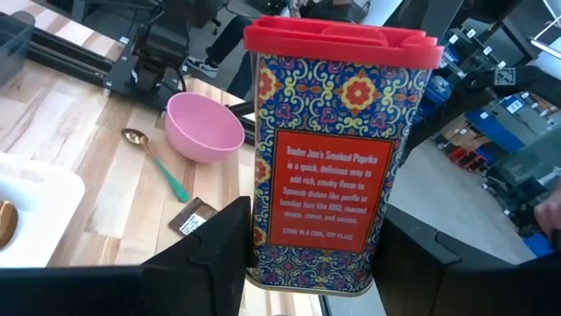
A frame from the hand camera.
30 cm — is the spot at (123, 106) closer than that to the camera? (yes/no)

no

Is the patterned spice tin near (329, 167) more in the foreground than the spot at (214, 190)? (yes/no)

yes

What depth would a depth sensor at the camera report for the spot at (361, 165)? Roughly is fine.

Maybe 7 cm.

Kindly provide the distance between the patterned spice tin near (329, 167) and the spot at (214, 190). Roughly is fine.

Estimated: 47 cm.

